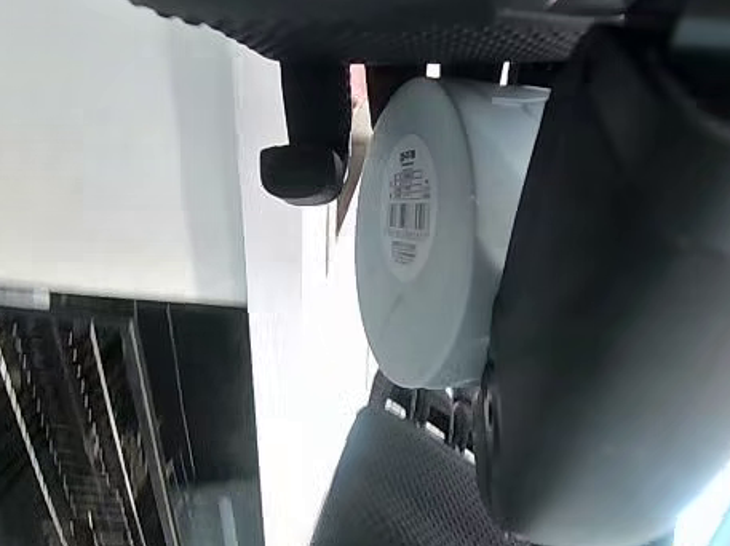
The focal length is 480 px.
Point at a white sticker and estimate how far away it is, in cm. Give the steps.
Location: (409, 184)
Opposite edges: (405, 281), (412, 135)
Apparent span = √((412 - 405)² + (281 - 135)²) = 146 px
Actual span ≈ 3.0 cm
Distance = focal length · actual span / apparent span = 480 · 3.0 / 146 = 9.9 cm
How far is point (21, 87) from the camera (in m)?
0.333
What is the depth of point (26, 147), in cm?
35.2
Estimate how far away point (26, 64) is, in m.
0.325
